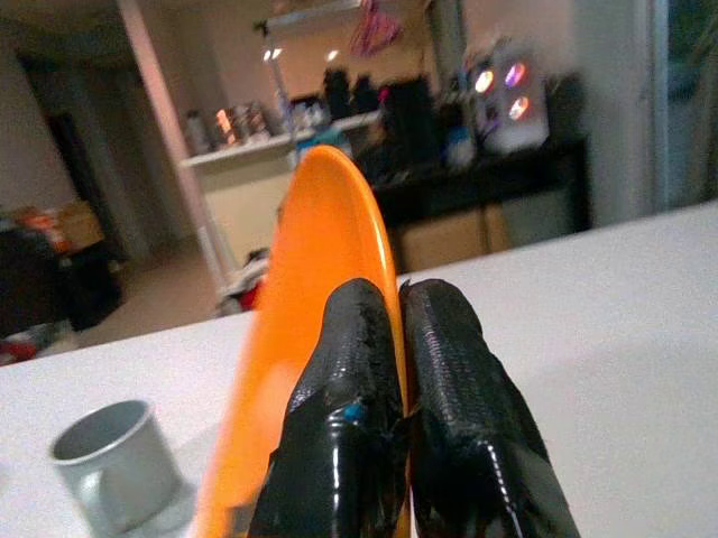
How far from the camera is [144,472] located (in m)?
0.37

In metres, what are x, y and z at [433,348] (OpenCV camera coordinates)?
(0.011, 0.013, 0.070)

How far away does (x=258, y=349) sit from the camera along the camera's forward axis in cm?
23.5

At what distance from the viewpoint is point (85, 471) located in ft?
1.12

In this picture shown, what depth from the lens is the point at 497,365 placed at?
6.9 centimetres

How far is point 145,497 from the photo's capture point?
1.219ft

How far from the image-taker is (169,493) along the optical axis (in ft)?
1.29

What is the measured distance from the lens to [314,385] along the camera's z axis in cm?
6.6

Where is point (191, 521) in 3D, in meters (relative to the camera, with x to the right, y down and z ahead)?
(-0.134, 0.204, 0.358)

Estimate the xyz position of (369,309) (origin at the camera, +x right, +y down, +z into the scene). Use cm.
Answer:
(0.2, 0.8, 7.8)

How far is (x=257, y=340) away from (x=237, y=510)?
3.11 inches

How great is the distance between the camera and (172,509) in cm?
37.7

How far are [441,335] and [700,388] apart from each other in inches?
15.95

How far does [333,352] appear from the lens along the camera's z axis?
0.07 metres
